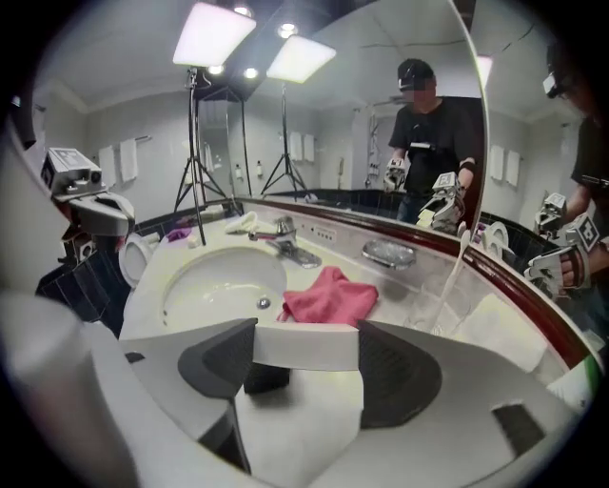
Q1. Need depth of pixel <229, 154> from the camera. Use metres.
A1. Its depth is about 1.280 metres.

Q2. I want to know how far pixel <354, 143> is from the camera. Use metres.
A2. Somewhere near 1.587 metres.

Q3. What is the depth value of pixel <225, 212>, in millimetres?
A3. 1157 millimetres.

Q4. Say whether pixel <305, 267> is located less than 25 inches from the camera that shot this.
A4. yes

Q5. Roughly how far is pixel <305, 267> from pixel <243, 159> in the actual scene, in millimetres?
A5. Best guess: 1601 millimetres.

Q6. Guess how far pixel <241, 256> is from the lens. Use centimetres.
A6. Roughly 53.4 centimetres.

